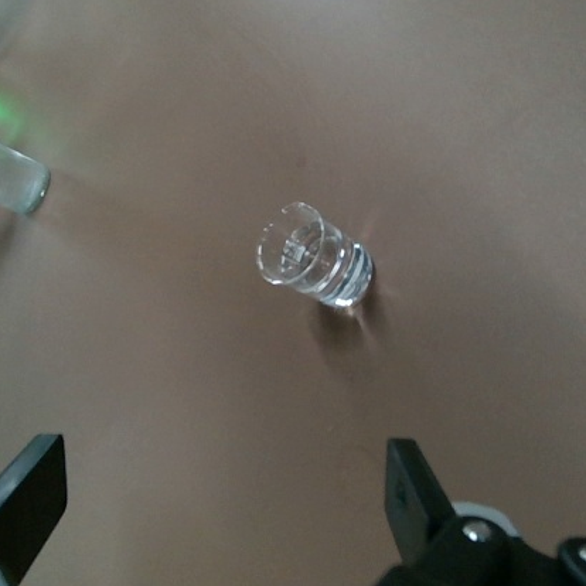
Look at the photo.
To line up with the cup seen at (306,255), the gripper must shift right.
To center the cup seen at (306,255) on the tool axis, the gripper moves 37 mm to the right and 36 mm up.
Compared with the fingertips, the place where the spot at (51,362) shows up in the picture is higher.
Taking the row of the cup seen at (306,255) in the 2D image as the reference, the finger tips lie below it.
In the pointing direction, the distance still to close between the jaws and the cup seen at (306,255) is 179 mm.
